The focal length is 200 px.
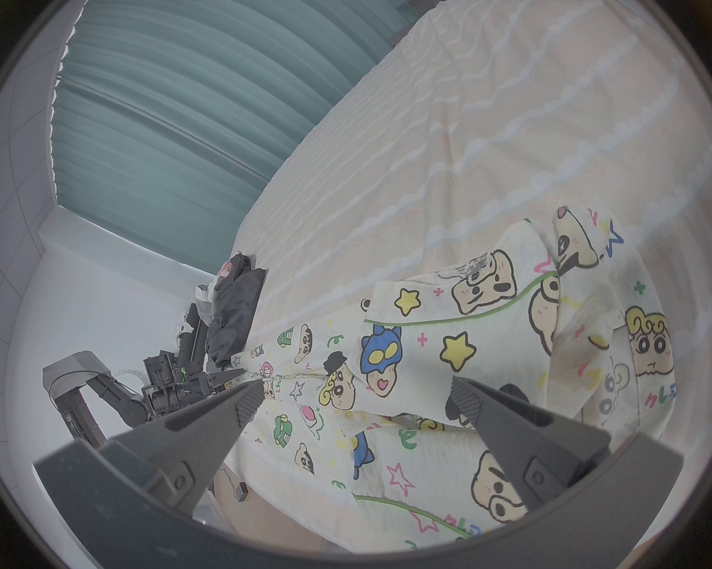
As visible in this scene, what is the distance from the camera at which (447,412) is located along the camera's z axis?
9.9 centimetres

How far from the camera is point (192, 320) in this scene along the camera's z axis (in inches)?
77.22

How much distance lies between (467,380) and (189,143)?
194.8 cm

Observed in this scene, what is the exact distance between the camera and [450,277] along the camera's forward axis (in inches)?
5.85

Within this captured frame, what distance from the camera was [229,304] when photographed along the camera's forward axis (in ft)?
1.65

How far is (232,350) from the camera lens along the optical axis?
1.477 ft

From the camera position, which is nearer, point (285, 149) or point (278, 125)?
point (278, 125)

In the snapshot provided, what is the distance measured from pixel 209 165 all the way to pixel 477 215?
6.164 ft

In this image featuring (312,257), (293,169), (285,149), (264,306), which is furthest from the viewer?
(285,149)

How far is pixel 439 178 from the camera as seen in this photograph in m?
0.19

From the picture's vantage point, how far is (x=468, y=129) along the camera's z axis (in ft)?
0.60

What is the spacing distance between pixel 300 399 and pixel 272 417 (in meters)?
0.11

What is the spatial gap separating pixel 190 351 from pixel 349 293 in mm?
2502

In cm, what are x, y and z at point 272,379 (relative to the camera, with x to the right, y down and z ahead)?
(-11.9, 13.7, 26.1)

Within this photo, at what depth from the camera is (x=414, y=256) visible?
196 millimetres

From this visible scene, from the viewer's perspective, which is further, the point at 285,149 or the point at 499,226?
the point at 285,149

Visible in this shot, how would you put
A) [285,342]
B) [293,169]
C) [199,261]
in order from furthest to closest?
[199,261] → [293,169] → [285,342]

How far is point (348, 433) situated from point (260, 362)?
25.3 centimetres

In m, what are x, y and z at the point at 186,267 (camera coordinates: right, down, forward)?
(-2.136, -0.205, 2.076)

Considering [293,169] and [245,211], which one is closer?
[293,169]

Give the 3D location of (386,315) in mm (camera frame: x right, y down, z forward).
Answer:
(25, 25, 159)

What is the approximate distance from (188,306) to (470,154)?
9.387 ft

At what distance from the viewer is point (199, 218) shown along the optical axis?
1632 millimetres
